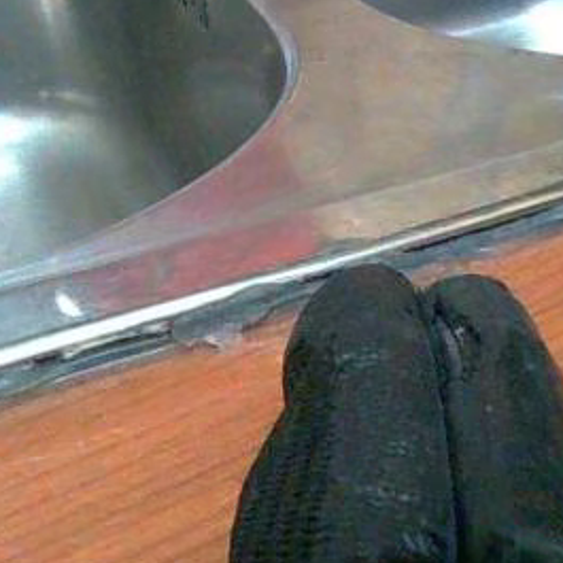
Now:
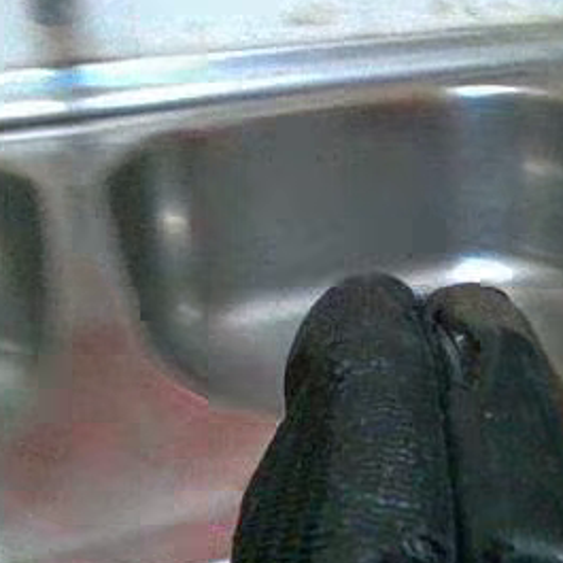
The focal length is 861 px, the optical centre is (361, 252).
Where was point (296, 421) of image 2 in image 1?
on the gripper
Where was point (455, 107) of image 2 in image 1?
out of view
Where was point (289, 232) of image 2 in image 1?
out of view
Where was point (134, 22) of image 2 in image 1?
out of view
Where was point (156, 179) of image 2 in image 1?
out of view
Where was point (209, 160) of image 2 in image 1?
out of view
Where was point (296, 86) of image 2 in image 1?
out of view
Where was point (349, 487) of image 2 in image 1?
on the gripper
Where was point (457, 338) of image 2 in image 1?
on the gripper
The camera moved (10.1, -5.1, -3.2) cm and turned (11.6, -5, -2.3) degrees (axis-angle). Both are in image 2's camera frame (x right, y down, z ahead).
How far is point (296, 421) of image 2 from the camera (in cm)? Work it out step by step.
Match in image 1: it moves with the camera, so can't triangulate
Depth by eye ≈ 7.1 cm
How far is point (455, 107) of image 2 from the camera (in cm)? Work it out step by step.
Match in image 1: out of view, so can't triangulate
Depth by eye ≈ 59.1 cm
